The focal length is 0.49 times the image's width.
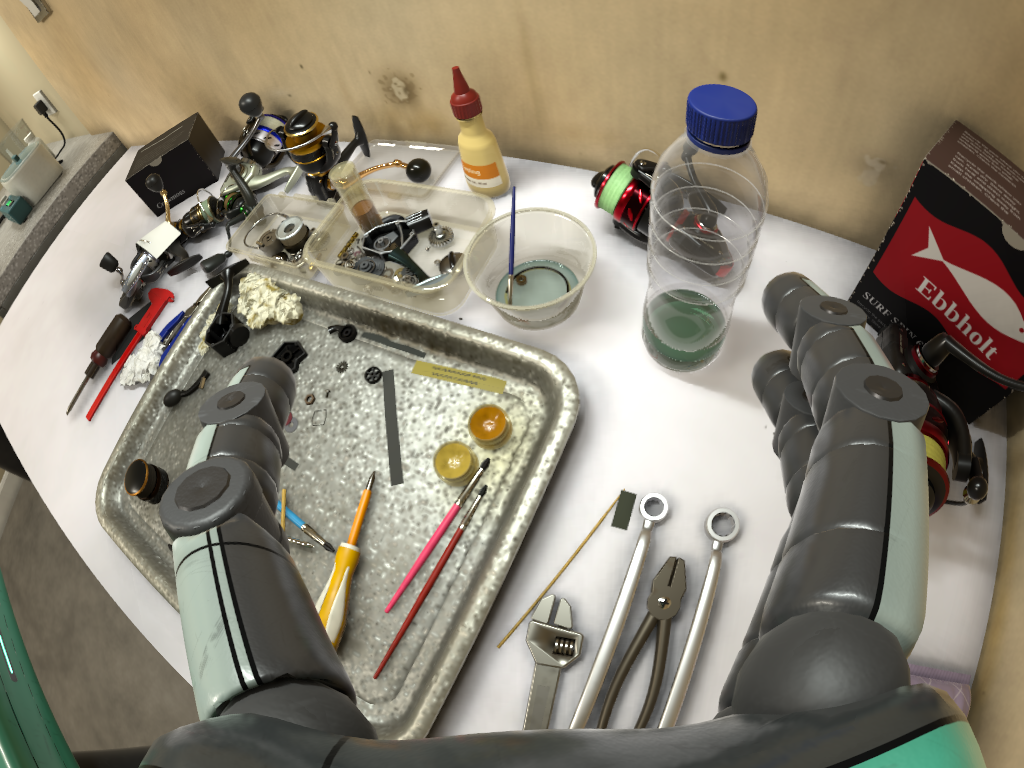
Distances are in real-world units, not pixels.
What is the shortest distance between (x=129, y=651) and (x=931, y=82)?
1931mm

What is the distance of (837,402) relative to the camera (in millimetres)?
69

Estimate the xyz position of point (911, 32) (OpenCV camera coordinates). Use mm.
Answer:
(259, -228, 196)

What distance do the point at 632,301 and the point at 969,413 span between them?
0.970 ft

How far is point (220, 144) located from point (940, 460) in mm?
901

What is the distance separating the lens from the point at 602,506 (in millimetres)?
320

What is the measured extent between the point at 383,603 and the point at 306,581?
0.06 m

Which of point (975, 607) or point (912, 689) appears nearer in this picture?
point (912, 689)

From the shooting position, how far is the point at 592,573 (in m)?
0.30

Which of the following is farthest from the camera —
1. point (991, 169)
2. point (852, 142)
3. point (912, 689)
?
point (852, 142)

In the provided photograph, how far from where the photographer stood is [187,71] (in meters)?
0.52

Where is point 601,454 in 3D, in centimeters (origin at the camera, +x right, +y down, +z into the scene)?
(6.1, 4.8, 33.6)

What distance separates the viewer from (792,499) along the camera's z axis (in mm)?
90

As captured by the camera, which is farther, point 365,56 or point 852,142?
point 365,56

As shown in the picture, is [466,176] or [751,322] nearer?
[751,322]

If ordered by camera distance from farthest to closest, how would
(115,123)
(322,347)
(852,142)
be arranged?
1. (115,123)
2. (322,347)
3. (852,142)

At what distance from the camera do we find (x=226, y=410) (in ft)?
0.34

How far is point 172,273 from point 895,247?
0.71m

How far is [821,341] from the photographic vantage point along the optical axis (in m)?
0.09

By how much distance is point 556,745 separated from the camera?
33 millimetres

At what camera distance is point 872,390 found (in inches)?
2.58

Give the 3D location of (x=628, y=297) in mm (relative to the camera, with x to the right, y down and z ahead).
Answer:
(92, -68, 387)

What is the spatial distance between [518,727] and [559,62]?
19.40 inches
